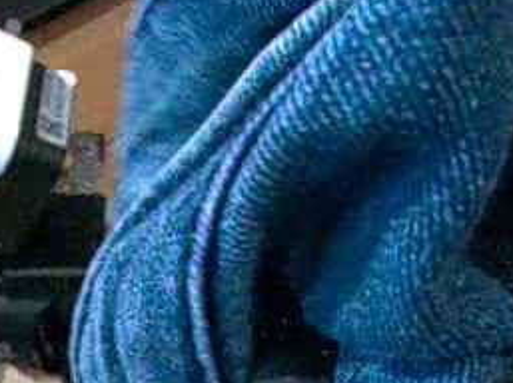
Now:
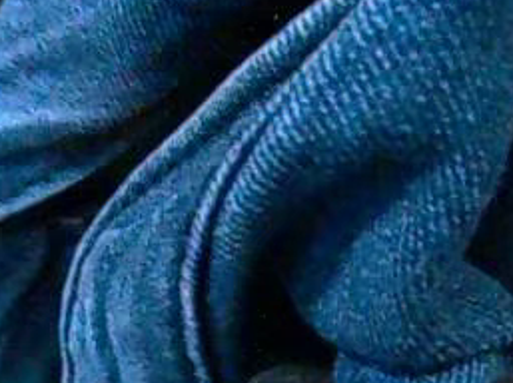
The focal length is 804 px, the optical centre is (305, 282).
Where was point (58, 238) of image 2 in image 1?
out of view
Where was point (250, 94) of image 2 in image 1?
on the gripper
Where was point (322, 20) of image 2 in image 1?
on the gripper
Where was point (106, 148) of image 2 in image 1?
out of view
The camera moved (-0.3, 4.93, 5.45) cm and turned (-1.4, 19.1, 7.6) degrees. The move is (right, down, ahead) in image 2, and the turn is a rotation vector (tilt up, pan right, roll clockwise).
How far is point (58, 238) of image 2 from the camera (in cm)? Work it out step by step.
Same point in image 1: out of view, so can't triangulate
Estimated depth ≈ 13.1 cm
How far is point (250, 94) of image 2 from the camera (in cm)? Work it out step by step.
Same point in image 1: it moves with the camera, so can't triangulate
Estimated depth ≈ 7.8 cm
